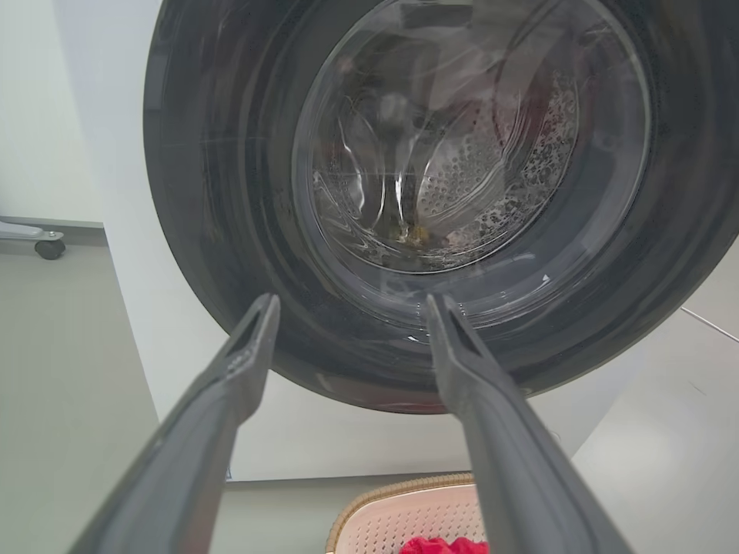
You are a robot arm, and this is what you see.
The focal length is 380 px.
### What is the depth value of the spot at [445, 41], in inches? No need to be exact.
Roughly 11 in from the viewpoint.

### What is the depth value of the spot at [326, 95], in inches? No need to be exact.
Roughly 10 in from the viewpoint.

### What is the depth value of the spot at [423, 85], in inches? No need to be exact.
Roughly 12 in from the viewpoint.

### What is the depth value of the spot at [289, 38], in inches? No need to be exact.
Roughly 9 in from the viewpoint.

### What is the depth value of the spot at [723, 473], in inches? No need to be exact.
Roughly 26 in from the viewpoint.

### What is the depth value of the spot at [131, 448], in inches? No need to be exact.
Roughly 21 in from the viewpoint.

